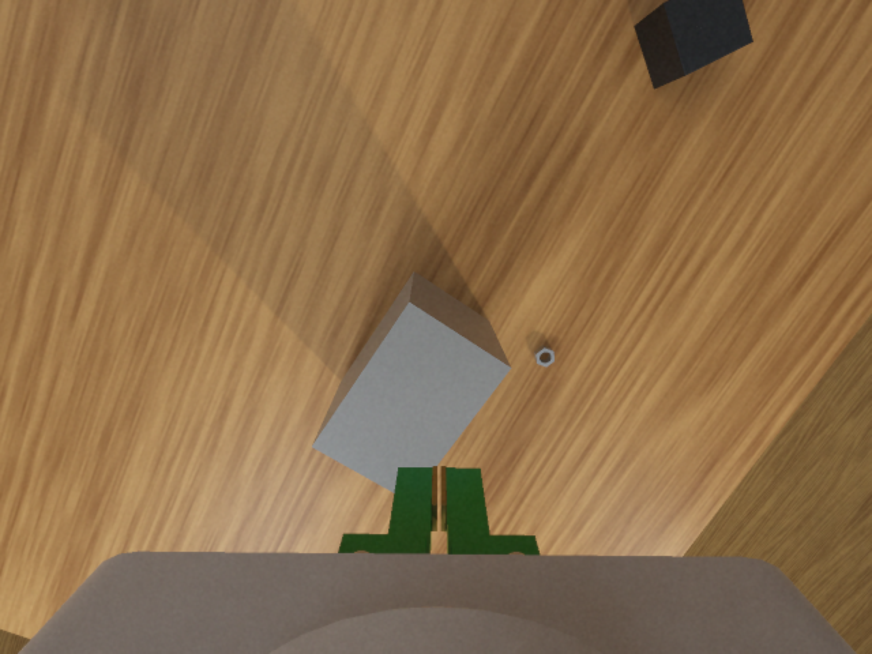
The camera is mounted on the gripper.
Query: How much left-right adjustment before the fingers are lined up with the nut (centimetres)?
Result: right: 5.7
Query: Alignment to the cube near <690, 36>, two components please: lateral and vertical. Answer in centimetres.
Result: right: 10.1; up: 15.2
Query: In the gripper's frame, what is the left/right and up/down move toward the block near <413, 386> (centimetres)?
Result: left: 1.0; up: 1.6
